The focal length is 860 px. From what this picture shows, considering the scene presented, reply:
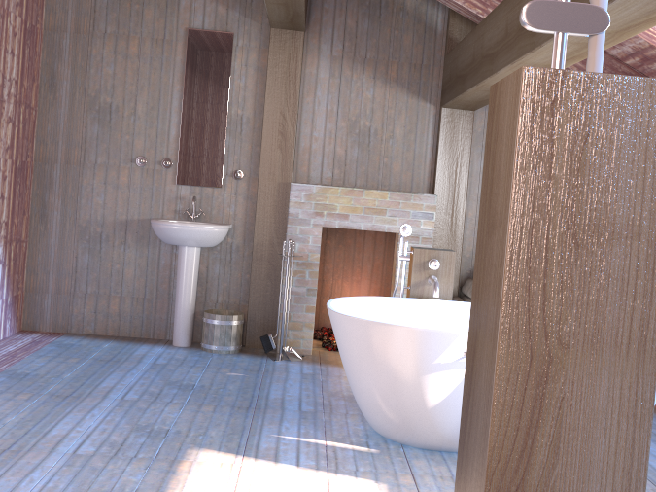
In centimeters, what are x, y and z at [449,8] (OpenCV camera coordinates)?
(95, -185, 663)

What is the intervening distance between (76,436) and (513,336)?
3310 mm

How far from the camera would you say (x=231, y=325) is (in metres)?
6.41

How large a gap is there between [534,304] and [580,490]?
301mm

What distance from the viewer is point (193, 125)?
6667 millimetres

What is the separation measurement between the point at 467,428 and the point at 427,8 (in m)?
5.63

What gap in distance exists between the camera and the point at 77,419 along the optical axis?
4.46m

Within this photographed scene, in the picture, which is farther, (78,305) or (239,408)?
(78,305)

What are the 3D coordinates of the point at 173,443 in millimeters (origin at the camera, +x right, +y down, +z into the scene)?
(-733, 941, 4169)

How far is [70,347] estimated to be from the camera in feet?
20.4

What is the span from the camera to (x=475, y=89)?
542 cm

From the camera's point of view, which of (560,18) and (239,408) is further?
(239,408)

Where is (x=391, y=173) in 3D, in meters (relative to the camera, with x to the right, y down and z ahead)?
(0.50, -0.57, 6.75)

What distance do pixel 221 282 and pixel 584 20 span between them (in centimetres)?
543

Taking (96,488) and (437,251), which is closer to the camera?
(96,488)

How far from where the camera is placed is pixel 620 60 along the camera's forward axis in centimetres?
601

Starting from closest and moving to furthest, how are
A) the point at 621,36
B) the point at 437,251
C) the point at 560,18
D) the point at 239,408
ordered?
the point at 560,18
the point at 621,36
the point at 239,408
the point at 437,251

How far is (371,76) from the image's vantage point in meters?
6.70

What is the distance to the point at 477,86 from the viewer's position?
206 inches

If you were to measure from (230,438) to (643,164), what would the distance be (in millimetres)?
3352

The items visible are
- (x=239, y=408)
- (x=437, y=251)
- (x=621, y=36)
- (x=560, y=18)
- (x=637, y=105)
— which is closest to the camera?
(x=637, y=105)

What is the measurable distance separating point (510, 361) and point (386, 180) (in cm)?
548

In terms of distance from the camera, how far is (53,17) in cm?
662
